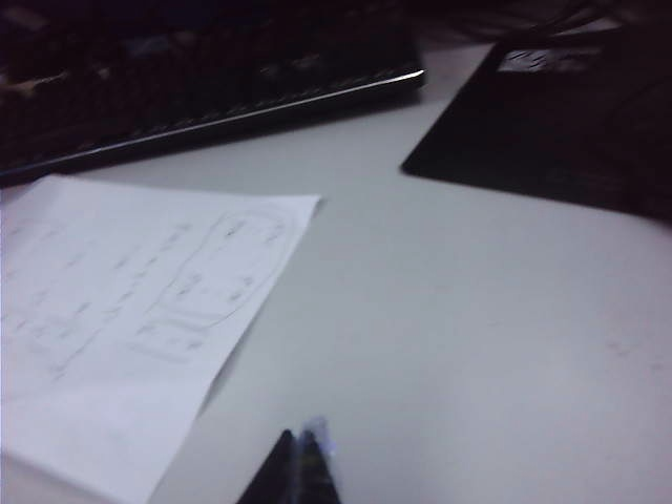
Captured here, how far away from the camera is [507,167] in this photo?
0.315 metres

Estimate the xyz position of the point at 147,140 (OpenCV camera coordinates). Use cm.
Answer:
(-16.6, -9.4, 40.9)

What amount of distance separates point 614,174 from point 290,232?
0.660 feet

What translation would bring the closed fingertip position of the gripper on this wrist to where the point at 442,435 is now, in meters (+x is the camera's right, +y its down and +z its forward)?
(0.051, 0.040, 0.104)

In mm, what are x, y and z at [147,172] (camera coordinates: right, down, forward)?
(-167, -67, 411)

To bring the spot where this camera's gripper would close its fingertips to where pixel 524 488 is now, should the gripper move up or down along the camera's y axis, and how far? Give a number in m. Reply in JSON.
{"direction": "down", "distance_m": 0.052}

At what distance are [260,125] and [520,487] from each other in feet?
1.088

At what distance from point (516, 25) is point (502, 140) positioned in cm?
19.7

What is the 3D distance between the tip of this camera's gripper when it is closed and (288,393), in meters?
0.138

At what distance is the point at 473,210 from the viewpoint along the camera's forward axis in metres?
0.294

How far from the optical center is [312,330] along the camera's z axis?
253mm

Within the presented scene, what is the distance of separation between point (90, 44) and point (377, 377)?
1.752 ft

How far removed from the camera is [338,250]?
29.4 centimetres

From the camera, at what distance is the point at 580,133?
32.1 cm

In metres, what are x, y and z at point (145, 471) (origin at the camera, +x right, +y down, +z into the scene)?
(-0.088, 0.099, 0.215)

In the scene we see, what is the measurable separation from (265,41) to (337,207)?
0.721ft

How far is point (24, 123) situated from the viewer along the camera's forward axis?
455 mm

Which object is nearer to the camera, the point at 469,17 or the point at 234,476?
the point at 234,476

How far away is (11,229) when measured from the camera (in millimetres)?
391

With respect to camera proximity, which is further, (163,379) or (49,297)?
(49,297)

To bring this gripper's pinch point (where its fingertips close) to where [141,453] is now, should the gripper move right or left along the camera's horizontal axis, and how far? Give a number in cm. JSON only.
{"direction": "left", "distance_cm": 8.4}

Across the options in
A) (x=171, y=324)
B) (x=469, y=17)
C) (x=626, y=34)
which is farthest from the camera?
(x=469, y=17)

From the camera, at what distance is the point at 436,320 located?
9.51 inches

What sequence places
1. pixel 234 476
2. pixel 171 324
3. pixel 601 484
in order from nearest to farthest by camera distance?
1. pixel 601 484
2. pixel 234 476
3. pixel 171 324

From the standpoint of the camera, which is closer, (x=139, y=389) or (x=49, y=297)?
(x=139, y=389)

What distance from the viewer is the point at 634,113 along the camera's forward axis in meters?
0.320

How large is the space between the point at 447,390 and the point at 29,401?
221mm
